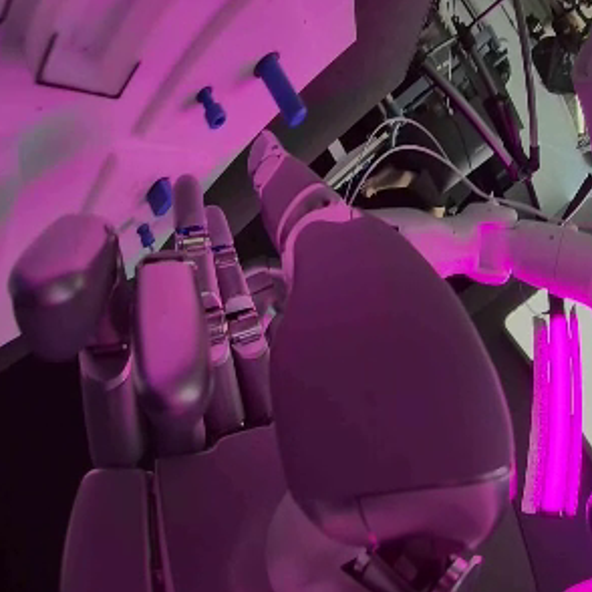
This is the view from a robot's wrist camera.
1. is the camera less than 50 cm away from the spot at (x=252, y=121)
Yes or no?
Yes
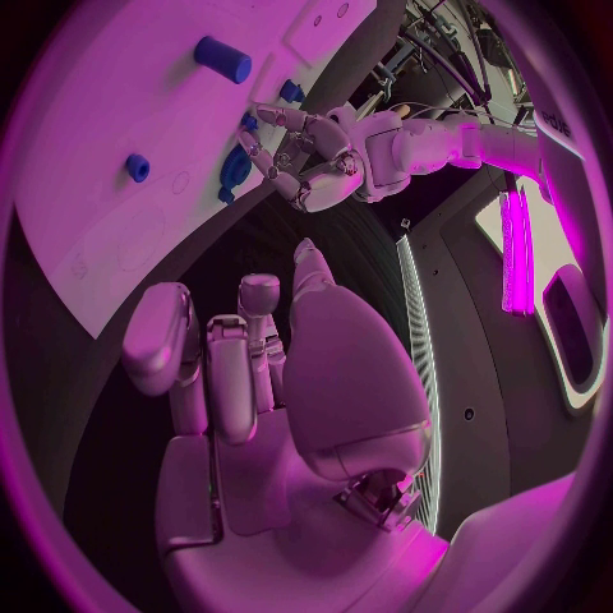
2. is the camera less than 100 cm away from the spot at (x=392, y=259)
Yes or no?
No
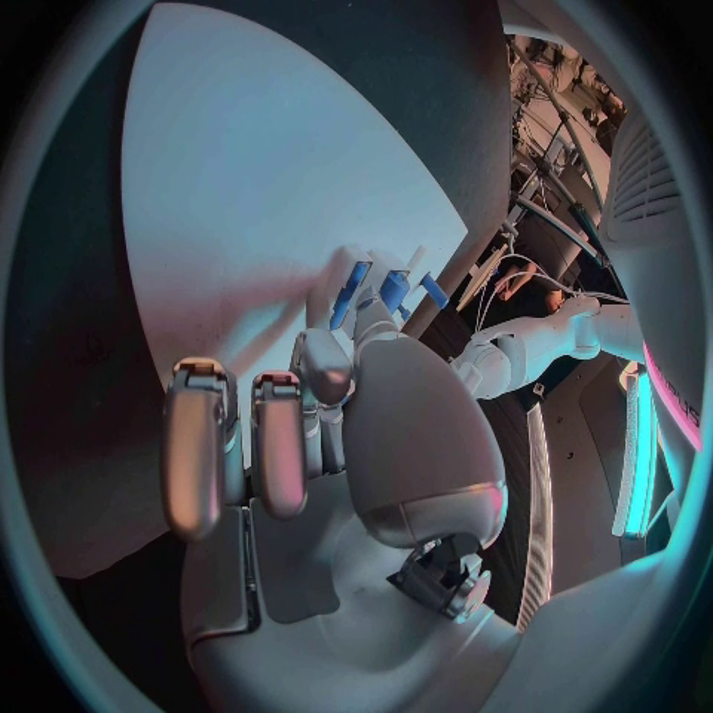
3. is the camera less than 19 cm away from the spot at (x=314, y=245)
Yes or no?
Yes
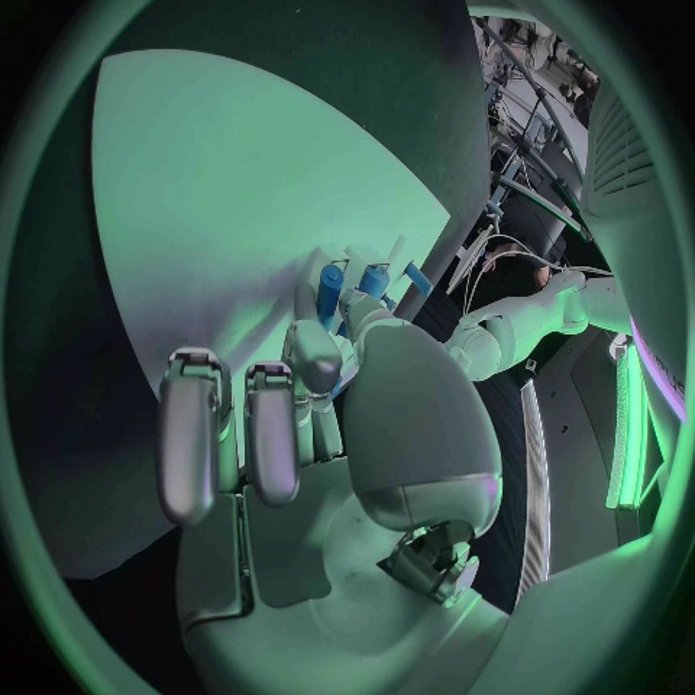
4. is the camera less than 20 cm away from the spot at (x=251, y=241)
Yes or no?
Yes
